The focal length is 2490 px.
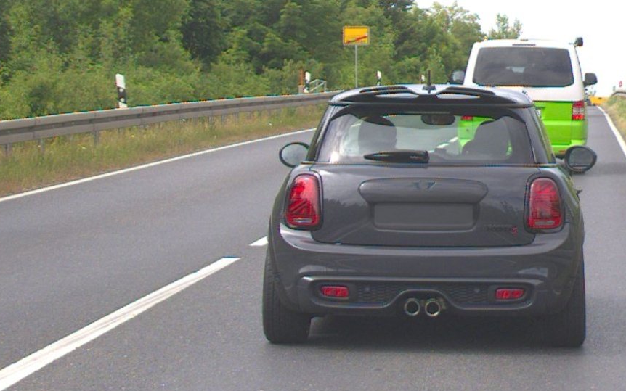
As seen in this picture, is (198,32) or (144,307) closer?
(144,307)

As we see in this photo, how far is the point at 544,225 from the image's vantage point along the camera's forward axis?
12621 millimetres

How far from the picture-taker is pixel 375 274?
1266 cm

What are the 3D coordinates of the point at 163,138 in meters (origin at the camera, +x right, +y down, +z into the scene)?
(-2.52, -0.97, 42.33)

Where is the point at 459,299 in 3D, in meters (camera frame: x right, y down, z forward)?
(0.74, 0.53, 12.67)

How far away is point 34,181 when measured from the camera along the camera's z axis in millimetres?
29541

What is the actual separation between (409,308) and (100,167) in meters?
21.1

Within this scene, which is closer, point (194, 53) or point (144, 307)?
point (144, 307)

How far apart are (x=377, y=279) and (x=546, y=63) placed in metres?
22.8

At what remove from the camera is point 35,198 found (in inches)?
1104

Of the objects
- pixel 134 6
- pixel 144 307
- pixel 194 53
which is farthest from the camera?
pixel 194 53

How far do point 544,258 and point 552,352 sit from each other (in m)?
0.98

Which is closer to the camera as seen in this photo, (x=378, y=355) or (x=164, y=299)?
(x=378, y=355)

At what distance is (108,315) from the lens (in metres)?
15.1

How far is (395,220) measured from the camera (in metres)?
12.7

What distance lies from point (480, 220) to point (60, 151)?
2287cm

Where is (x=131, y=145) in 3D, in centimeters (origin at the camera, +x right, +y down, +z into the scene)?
(-286, -79, 3938)

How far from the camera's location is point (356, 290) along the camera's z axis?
12.7 metres

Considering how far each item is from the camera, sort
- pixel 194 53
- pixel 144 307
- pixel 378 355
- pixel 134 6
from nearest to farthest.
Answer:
pixel 378 355, pixel 144 307, pixel 134 6, pixel 194 53

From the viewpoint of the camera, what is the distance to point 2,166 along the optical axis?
102ft

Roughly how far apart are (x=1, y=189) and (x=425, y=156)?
15.6m

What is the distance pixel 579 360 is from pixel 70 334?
2.94 metres

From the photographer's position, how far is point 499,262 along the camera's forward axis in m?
12.7
